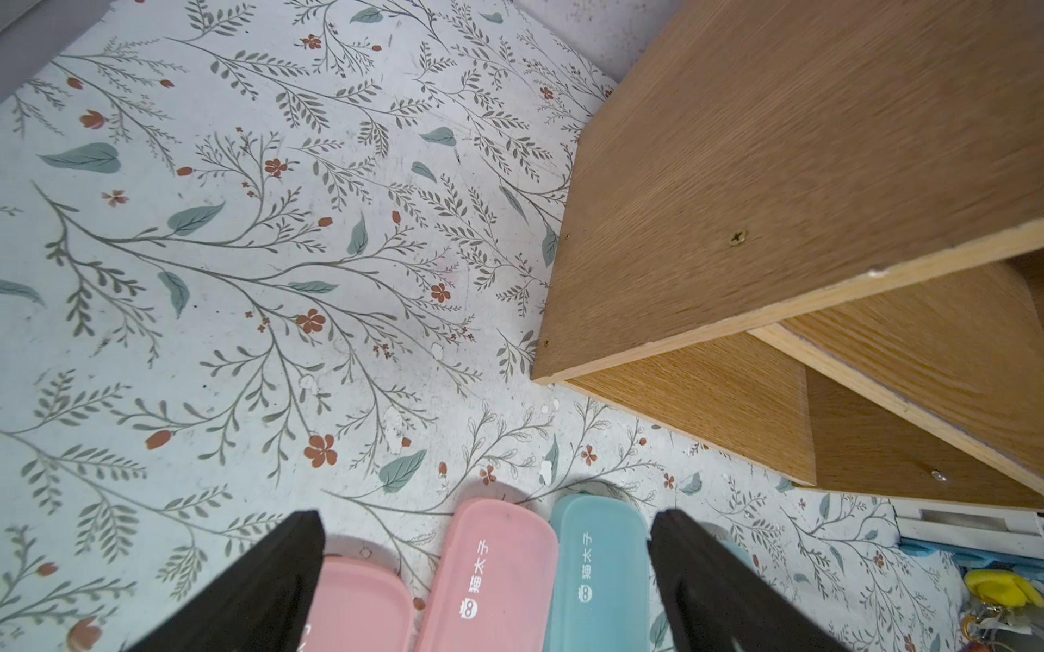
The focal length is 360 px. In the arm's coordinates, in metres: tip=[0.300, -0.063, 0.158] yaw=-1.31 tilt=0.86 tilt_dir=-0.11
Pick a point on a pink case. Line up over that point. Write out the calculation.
Pink case: at (495, 578)
Spot straight below the gripper: (403, 482)
Gap right in the image ≈ 0.054 m
Gap up in the image ≈ -0.050 m
Image right, in the arm's axes = (cos(yaw), sin(yaw)) = (cos(-1.31), sin(-1.31)) = (0.258, -0.966)
Image up, in the arm's axes = (-sin(yaw), cos(yaw)) = (0.966, 0.258)
Move = gap right × image right + gap up × image up = 0.054 × (0.258, -0.966) + (-0.050) × (0.966, 0.258) = (-0.034, -0.065) m
New position = tip + move = (0.300, -0.063) + (-0.034, -0.065) = (0.266, -0.128) m
Length of the move = √((-0.034)² + (-0.065)²) = 0.073 m
Lined up before moving (within 0.02 m)? 0.073 ≥ 0.02, so no
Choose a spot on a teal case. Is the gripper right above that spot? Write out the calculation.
Teal case: at (600, 601)
Spot straight below the gripper: (403, 482)
Gap right in the image ≈ 0.127 m
Gap up in the image ≈ -0.070 m
Image right, in the arm's axes = (cos(yaw), sin(yaw)) = (cos(-1.31), sin(-1.31)) = (0.258, -0.966)
Image up, in the arm's axes = (-sin(yaw), cos(yaw)) = (0.966, 0.258)
Move = gap right × image right + gap up × image up = 0.127 × (0.258, -0.966) + (-0.070) × (0.966, 0.258) = (-0.035, -0.141) m
New position = tip + move = (0.300, -0.063) + (-0.035, -0.141) = (0.265, -0.204) m
Length of the move = √((-0.035)² + (-0.141)²) = 0.145 m
Lined up (within 0.02 m)? 0.145 ≥ 0.02, so no
